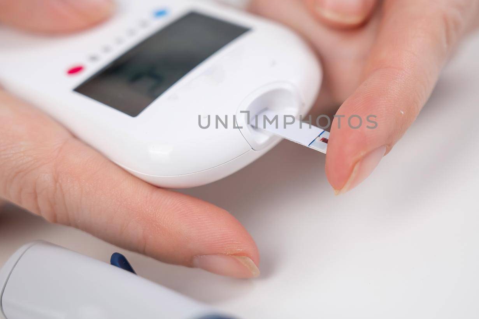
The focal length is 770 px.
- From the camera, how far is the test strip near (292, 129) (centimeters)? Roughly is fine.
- 16 centimetres.
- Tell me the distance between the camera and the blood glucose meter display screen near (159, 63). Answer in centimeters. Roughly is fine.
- 18 centimetres.
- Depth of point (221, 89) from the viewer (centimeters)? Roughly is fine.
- 16 centimetres.
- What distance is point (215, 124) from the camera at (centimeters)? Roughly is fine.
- 16 centimetres.
